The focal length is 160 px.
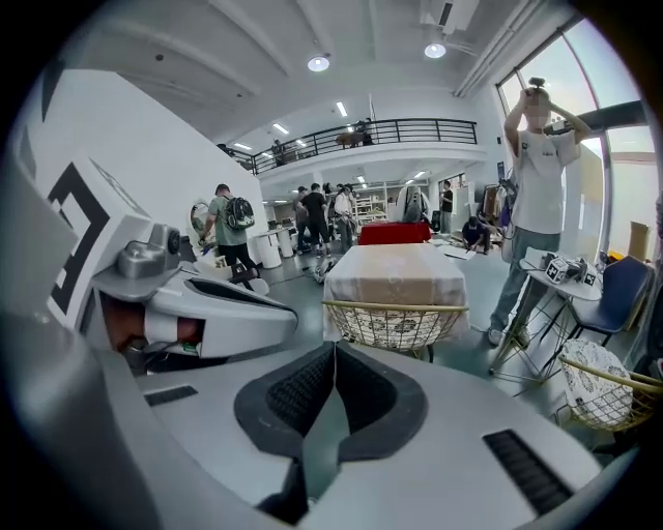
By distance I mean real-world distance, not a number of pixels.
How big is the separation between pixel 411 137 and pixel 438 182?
2.09 metres

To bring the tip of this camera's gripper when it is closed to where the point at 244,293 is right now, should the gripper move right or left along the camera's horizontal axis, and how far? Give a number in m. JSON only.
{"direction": "left", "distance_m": 0.074}

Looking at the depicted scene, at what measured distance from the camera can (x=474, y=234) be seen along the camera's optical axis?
263.0 centimetres

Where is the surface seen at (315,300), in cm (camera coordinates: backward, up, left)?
(-184.9, -43.0, 23.0)

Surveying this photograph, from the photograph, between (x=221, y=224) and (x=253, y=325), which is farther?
(x=221, y=224)

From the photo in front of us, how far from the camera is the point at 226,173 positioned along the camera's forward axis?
244.8cm

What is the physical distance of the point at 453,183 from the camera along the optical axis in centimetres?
444.0

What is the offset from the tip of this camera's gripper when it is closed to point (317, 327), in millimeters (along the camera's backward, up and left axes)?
(-1282, -528, 151)

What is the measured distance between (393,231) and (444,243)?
2.60 m

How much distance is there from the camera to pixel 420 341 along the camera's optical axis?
485mm

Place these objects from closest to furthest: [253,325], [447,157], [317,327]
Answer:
[253,325] < [317,327] < [447,157]

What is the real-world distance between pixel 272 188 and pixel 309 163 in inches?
68.73

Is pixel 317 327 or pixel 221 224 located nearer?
pixel 317 327

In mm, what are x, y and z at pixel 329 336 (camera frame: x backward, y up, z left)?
(-822, -399, 25)

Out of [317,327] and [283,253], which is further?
[283,253]

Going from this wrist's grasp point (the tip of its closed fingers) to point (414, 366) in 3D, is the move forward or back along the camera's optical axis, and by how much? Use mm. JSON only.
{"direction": "back", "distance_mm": 41}

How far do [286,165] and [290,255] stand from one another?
10.333 feet

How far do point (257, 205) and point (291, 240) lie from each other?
4.099ft

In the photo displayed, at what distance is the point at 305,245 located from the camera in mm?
4070

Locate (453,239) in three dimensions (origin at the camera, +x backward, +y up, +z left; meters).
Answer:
(-3.363, 0.646, -2.993)

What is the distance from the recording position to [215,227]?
5.646 feet

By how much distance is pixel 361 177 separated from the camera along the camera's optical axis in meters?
4.95

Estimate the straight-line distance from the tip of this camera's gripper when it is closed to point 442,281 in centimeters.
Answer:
63.7

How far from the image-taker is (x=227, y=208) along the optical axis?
1639 millimetres

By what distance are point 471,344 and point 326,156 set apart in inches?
204.71

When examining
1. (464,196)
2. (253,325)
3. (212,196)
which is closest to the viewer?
(253,325)

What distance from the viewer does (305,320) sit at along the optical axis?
4.963ft
